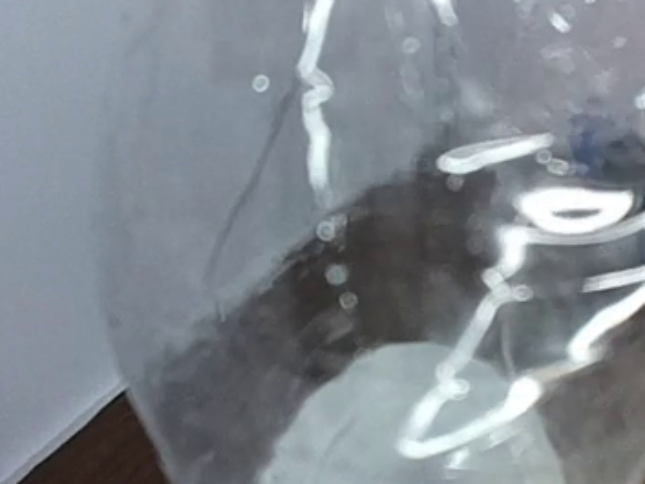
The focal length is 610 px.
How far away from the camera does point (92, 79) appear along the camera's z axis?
54.7 centimetres

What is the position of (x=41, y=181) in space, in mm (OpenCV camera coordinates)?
(-262, -56, 530)

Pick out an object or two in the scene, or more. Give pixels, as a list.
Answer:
- bottle (413, 254)

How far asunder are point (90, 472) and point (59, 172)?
0.900 ft

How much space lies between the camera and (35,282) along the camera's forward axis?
54.3 centimetres

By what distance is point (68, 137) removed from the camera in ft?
1.780

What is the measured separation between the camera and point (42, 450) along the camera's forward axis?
55.3cm

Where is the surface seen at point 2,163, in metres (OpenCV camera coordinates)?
(-0.287, -0.070, 0.499)

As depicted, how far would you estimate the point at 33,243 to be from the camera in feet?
1.758

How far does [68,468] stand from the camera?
1.709 feet

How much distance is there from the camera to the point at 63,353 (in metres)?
0.574

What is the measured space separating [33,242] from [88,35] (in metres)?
0.197

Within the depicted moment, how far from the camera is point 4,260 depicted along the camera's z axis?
515 millimetres
